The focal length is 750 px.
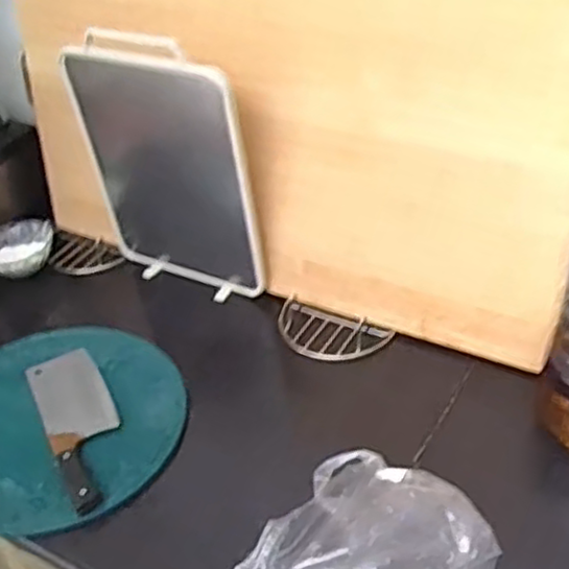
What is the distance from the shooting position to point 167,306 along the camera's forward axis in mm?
1254

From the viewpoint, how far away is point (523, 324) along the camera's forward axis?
2.959ft

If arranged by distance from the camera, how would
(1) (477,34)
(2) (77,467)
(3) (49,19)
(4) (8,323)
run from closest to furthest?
(1) (477,34), (2) (77,467), (3) (49,19), (4) (8,323)

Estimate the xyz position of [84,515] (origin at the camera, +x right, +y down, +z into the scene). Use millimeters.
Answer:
(-230, 267, 864)

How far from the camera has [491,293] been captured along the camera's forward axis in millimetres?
920

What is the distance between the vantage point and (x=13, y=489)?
91.1cm

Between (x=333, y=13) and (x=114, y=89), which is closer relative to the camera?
(x=333, y=13)

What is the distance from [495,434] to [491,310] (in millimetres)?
155

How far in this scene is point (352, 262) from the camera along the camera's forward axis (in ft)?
3.33

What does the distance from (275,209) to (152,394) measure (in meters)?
0.31

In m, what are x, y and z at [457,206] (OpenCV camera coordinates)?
(0.209, -0.093, 0.904)

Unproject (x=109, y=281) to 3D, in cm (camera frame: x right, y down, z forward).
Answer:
(-30.1, -0.3, 132.0)

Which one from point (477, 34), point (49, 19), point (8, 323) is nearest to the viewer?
point (477, 34)

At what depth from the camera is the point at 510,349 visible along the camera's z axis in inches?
36.64

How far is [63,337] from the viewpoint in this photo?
115.4 centimetres

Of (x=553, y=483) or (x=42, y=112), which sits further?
(x=42, y=112)

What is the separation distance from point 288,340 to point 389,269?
7.30 inches

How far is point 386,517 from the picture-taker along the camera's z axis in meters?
0.70

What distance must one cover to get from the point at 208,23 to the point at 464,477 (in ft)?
2.25

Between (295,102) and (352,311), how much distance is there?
29.1cm

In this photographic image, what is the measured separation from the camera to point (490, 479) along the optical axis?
0.91 m

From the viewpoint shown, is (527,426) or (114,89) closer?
(527,426)

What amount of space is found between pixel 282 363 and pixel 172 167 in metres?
0.44
